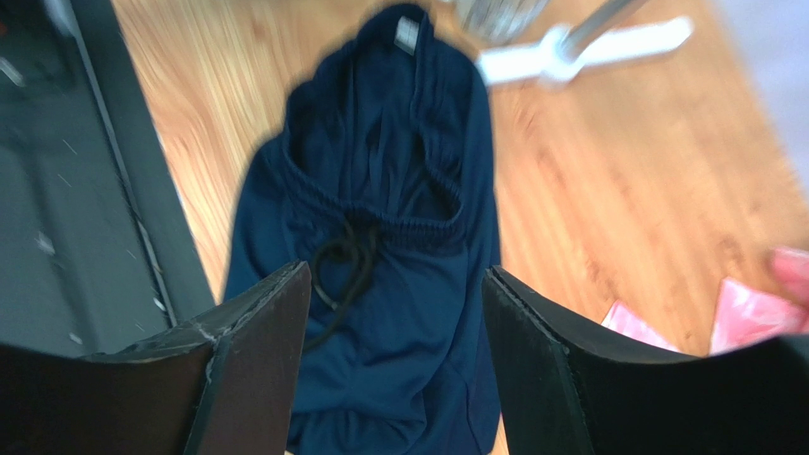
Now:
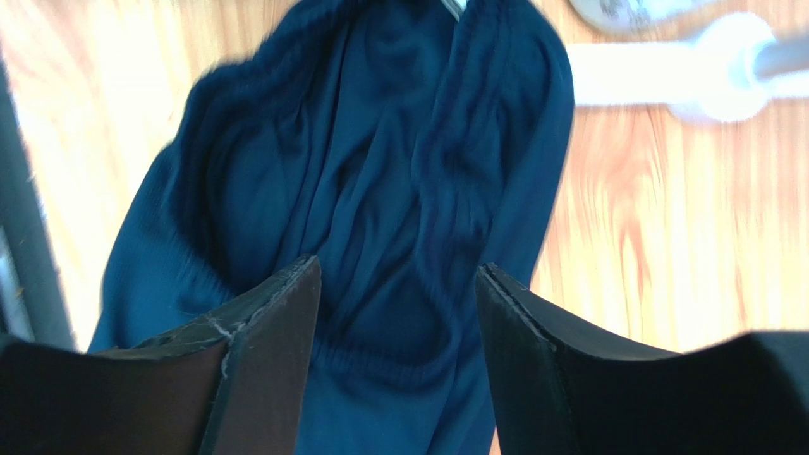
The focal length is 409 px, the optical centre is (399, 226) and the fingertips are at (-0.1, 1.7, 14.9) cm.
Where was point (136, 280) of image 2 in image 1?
[254, 224]
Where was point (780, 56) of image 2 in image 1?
[574, 38]
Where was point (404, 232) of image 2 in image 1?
[412, 169]
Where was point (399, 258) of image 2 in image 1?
[413, 186]
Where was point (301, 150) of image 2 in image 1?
[340, 135]
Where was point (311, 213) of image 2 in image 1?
[355, 168]
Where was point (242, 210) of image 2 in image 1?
[314, 171]
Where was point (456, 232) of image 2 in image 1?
[444, 157]
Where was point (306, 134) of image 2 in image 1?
[342, 125]
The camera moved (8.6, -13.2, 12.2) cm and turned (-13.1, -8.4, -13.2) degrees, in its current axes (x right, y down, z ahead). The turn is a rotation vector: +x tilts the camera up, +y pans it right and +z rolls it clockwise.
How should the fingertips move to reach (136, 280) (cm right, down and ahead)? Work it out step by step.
In image 1: (254, 224)
Lens distortion: small
Corrected for the turn = (254, 224) rotated by (13.1, 8.4, 13.2) degrees = (329, 105)
Disparity in x = 329 - 136 = 193 px
Pixels from centre = 329 - 399 = -70 px
Depth = (focal length * move right - pixels from centre * move ahead) / disparity = (409 * 8.6 - (-70) * 12.2) / 193 = (3517.4 - (-854)) / 193 = 4371.4 / 193 = 22.6 cm
Right of the camera ≈ -14.7 cm
Down from the camera ≈ 3.0 cm
From the fingertips = (right, down, depth) - fingertips = (-14.7, 3.0, 22.6) - (-0.1, 1.7, 14.9) = (-14.6, 1.3, 7.7) cm
Would the fingertips close on that exact spot? no
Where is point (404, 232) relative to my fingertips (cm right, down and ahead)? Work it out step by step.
In image 1: (412, 169)
Lens distortion: small
Corrected for the turn = (412, 169) rotated by (13.1, 8.4, 13.2) degrees = (500, 80)
Disparity in y = 80 - 232 = -152 px
Pixels from centre = 80 - 226 = -146 px
Depth = (focal length * move down - pixels from centre * move ahead) / disparity = (409 * (-13.2) - (-146) * 12.2) / (-152) = (-5398.8 - (-1781.2)) / (-152) = -3617.6 / (-152) = 23.8 cm
Right of the camera = (x - centre x) * depth / focal length = (404 - 399) * 23.8 / 409 = 0.3 cm
Down from the camera = (y - centre y) * depth / focal length = (232 - 226) * 23.8 / 409 = 0.3 cm
From the fingertips = (right, down, depth) - fingertips = (0.3, 0.3, 23.8) - (-0.1, 1.7, 14.9) = (0.4, -1.4, 8.9) cm
Would the fingertips close on that exact spot? no
